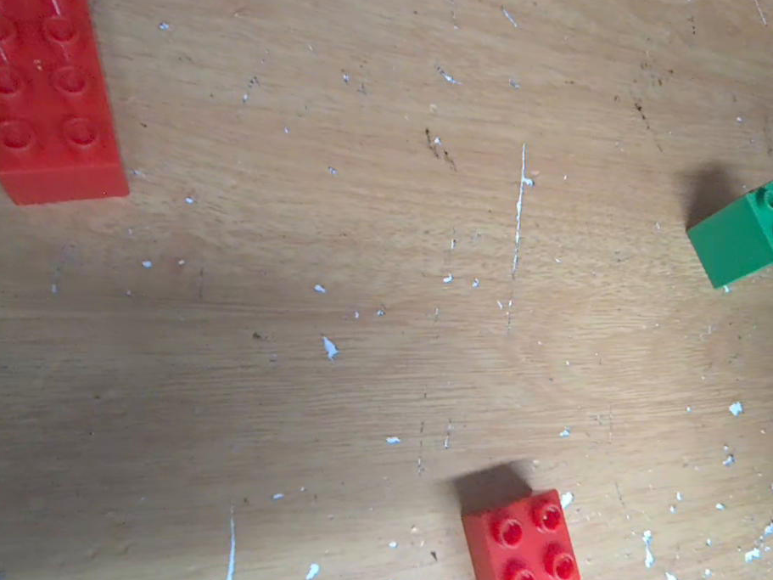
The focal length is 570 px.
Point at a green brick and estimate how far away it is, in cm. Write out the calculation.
Location: (762, 228)
Opposite edges: (737, 200), (769, 264)
Size in the image = √((769 - 737)² + (264 - 200)²) = 72 px
Real size ≈ 3.1 cm
Depth = focal length × real size / size in the image = 570 × 3.1 / 72 = 24.5 cm
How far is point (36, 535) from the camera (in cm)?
16.3
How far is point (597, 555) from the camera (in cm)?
23.0
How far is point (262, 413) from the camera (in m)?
0.193
